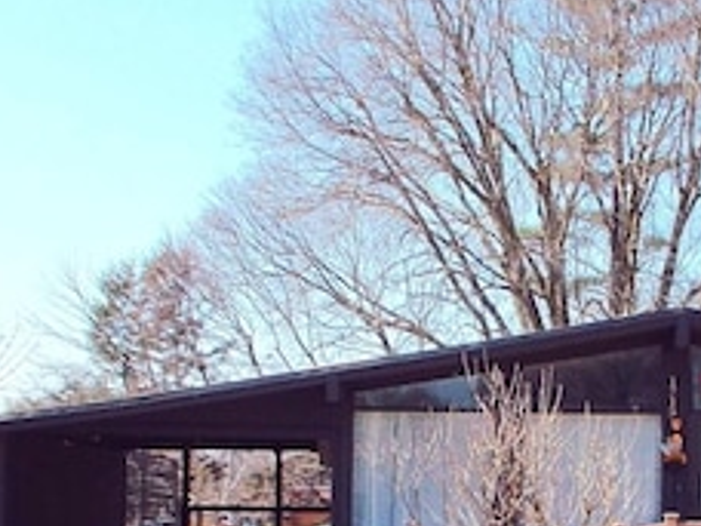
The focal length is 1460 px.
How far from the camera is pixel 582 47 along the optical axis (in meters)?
30.1

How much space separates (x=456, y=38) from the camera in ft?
102

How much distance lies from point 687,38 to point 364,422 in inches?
645

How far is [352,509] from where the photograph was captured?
53.5ft

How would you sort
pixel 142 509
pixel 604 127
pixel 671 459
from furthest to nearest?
pixel 604 127 > pixel 142 509 > pixel 671 459

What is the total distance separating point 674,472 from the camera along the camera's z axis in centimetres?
1586

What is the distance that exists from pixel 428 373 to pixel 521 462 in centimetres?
444

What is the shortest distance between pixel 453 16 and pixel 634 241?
6.14 metres

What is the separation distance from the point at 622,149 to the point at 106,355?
55.4ft

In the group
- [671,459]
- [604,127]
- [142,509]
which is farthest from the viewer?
[604,127]

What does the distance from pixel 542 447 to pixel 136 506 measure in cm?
1295

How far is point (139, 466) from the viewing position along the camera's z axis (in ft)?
79.5

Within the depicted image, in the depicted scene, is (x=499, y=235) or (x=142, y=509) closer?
(x=142, y=509)

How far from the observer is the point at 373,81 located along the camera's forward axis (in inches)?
1227

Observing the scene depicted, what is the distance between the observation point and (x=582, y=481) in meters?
12.7

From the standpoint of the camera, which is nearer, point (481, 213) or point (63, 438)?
point (63, 438)

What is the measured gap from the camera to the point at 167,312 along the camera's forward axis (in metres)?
39.6

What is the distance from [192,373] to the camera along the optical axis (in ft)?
128

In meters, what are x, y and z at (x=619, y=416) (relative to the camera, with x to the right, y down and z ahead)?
(3.02, 1.72, 16.14)

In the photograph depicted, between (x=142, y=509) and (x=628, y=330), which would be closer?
(x=628, y=330)

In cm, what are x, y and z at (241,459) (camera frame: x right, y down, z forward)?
(-252, 458, 3421)

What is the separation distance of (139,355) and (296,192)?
32.8 ft

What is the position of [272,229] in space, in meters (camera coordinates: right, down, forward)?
(-1.70, -0.73, 32.82)
